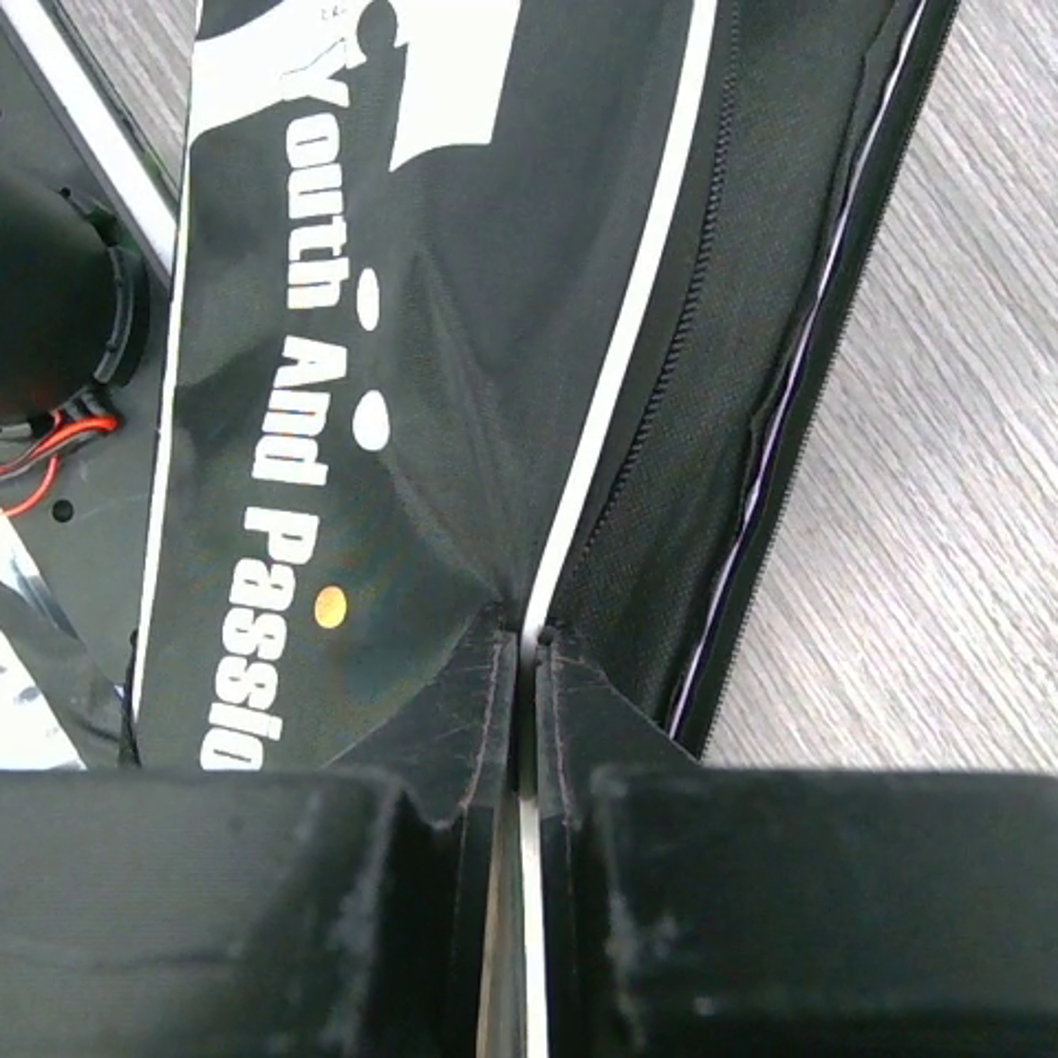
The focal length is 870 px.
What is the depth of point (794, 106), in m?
0.208
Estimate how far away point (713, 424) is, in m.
0.209
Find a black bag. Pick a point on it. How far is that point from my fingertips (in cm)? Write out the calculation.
Where the fingertips would meet: at (524, 632), depth ≈ 14.9 cm
Black bag: at (521, 263), depth ≈ 15.0 cm
Forward = object depth - fingertip depth = 15.0 - 14.9 = 0.1 cm
Right of the fingertips ≈ -0.1 cm
Down from the fingertips ≈ -6.4 cm
Total distance = √(forward² + right² + down²) = √(0.1² + (-0.1)² + (-6.4)²) = 6.4 cm
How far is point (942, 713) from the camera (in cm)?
21.2
